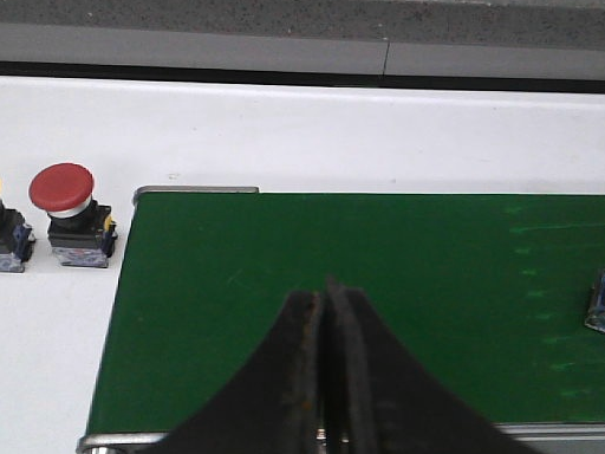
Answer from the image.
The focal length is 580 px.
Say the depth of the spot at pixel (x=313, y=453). ~3.2 in
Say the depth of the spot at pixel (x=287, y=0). ~18.3 in
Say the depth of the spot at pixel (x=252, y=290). ~13.1 in
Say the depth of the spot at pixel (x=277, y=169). ~18.8 in
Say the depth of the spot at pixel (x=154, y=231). ~13.9 in
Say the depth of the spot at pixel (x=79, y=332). ~15.2 in
